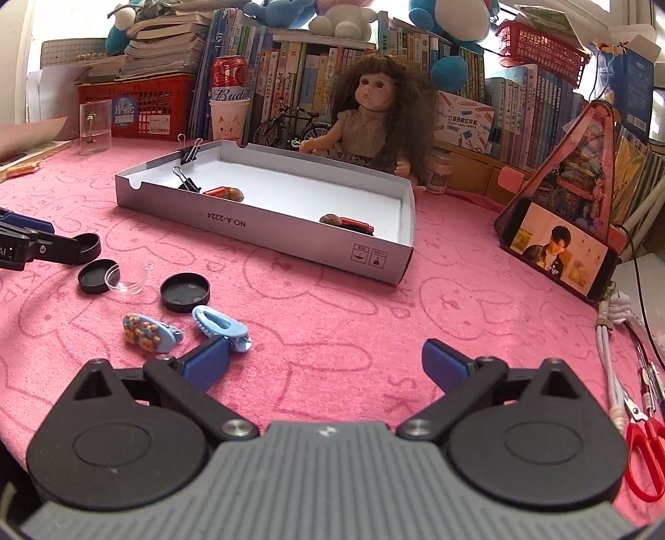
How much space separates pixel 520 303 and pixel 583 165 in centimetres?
24.4

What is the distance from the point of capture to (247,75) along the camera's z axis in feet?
1.603

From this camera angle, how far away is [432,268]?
28.6cm

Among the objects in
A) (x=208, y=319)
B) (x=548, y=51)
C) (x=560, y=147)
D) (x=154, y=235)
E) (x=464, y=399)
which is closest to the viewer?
(x=464, y=399)

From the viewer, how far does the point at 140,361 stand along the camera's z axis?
0.138 m

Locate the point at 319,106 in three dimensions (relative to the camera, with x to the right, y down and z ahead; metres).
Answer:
(-0.019, -0.320, 0.571)

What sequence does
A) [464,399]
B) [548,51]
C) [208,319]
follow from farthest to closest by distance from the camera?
[548,51]
[208,319]
[464,399]

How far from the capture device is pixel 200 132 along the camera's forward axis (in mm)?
587

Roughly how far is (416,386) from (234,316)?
0.117m

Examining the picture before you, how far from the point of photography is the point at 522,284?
0.295 meters

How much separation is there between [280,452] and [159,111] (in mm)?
720

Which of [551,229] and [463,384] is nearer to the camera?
[463,384]

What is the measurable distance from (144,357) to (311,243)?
14.9 centimetres

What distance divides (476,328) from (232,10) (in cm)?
68.4

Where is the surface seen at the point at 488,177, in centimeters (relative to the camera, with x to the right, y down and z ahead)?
(30.8, -17.0, 52.8)

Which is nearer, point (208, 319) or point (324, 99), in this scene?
point (208, 319)

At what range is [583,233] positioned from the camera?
30.1 centimetres

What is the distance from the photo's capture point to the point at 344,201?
0.386 metres

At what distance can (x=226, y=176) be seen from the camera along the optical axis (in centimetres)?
39.3

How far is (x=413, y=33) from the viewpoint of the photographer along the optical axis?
1.588ft

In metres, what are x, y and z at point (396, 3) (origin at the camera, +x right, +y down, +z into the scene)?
(0.156, -0.603, 0.512)

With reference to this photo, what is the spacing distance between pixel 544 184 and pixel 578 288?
14.9 centimetres

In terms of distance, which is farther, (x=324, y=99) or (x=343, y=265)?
(x=324, y=99)
